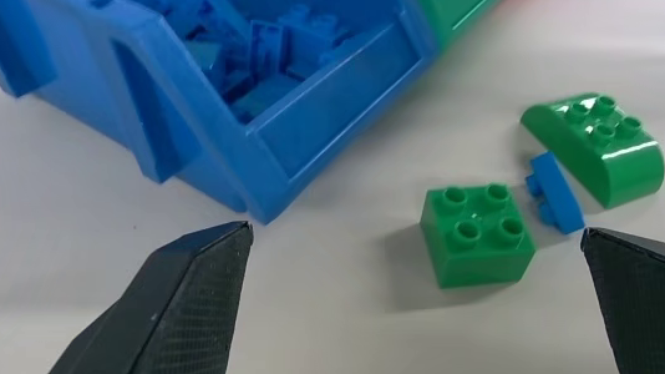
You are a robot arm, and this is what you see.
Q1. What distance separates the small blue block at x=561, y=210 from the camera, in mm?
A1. The camera is 196 mm from the small blue block at x=561, y=210.

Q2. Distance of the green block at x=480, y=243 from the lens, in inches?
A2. 6.7 in, roughly.

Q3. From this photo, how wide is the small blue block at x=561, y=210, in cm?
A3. 1.3 cm, roughly.

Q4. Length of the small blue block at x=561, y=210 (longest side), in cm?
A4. Estimated 3.4 cm.

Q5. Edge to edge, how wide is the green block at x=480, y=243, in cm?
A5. Just about 3.7 cm.

